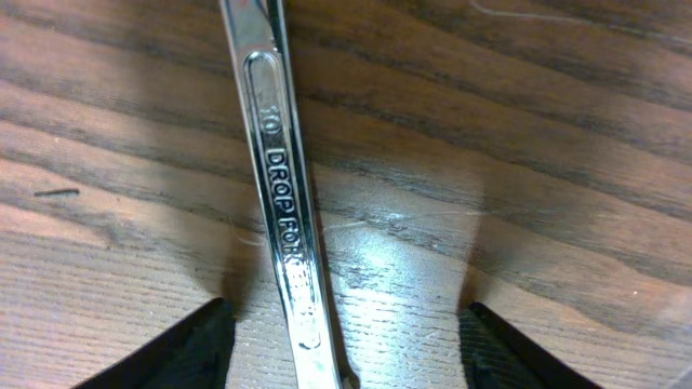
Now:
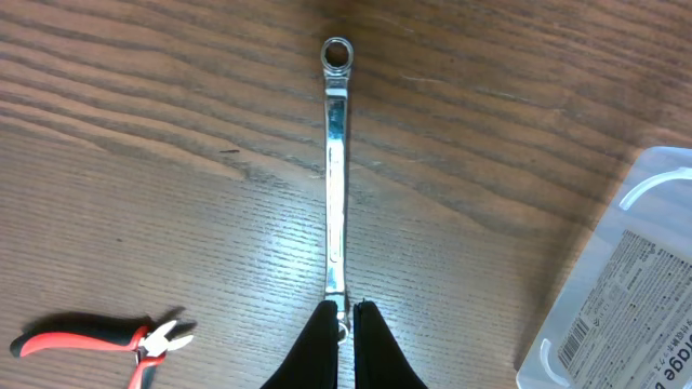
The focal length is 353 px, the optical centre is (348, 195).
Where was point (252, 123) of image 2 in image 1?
[90, 132]
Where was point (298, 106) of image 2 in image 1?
[196, 89]
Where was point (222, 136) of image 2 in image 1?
[28, 160]
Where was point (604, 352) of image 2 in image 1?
out of view
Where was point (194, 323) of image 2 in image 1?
out of view
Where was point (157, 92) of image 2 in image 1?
out of view
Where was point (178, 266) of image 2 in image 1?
[31, 372]
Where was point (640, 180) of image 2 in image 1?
out of view
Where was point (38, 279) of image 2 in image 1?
out of view
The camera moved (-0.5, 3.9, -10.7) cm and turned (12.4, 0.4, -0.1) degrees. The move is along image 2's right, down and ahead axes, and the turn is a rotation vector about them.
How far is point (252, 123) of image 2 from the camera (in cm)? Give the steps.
In image 1: (90, 132)
Lens distortion: small
Without the rotation = (90, 132) rotated by (-12.4, -0.4, 0.1) degrees = (90, 208)
Parallax in x = 90 - 252 = -162 px
Pixels from centre = 90 - 348 = -258 px
Depth = (focal length * move right - pixels from centre * move ahead) / parallax = (353 * (-0.5) - (-258) * (-10.7)) / (-162) = (-176.5 - 2760.6) / (-162) = -2937.1 / (-162) = 18.1 cm
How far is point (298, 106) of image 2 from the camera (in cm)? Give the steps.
In image 1: (196, 89)
Lens distortion: small
Without the rotation = (196, 89) rotated by (-12.4, -0.4, 0.1) degrees = (199, 168)
Parallax in x = 199 - 298 = -99 px
Pixels from centre = 199 - 348 = -149 px
Depth = (focal length * move right - pixels from centre * move ahead) / parallax = (353 * (-0.5) - (-149) * (-10.7)) / (-99) = (-176.5 - 1594.3) / (-99) = -1770.8 / (-99) = 17.9 cm
